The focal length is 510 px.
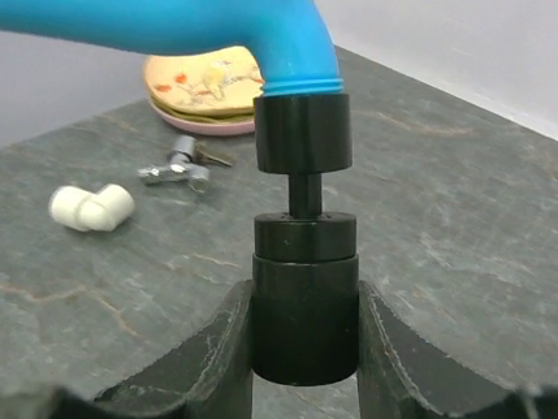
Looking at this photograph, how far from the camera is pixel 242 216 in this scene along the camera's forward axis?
1.652 feet

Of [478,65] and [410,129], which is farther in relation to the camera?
[478,65]

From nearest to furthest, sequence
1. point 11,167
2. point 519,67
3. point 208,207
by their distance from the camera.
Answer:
point 208,207, point 11,167, point 519,67

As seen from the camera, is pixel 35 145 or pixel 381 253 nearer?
pixel 381 253

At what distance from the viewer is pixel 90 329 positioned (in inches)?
15.90

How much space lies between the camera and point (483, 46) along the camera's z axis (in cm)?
65.4

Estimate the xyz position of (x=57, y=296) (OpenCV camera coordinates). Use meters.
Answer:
(-0.183, 0.072, 0.432)

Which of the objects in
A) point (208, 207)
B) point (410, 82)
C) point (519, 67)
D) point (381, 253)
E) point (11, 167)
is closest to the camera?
point (381, 253)

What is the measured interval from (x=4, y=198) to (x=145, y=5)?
50.9 centimetres

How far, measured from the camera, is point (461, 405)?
3.2cm

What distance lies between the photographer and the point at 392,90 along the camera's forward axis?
0.71 m

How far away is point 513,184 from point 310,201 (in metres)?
0.48

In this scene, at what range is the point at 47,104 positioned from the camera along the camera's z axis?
2.284 feet

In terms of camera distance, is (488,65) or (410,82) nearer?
(488,65)

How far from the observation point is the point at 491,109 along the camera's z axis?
65.7cm

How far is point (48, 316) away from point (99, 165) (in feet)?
0.70

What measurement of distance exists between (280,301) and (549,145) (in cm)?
57.7

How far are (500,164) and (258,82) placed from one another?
0.32 meters

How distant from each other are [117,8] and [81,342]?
1.139 ft

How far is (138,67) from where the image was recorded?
2.473 ft

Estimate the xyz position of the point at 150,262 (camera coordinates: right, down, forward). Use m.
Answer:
(-0.114, 0.047, 0.459)

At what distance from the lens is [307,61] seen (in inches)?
4.42

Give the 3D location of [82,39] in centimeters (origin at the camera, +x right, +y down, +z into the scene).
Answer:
(-3.9, -3.4, 10.5)
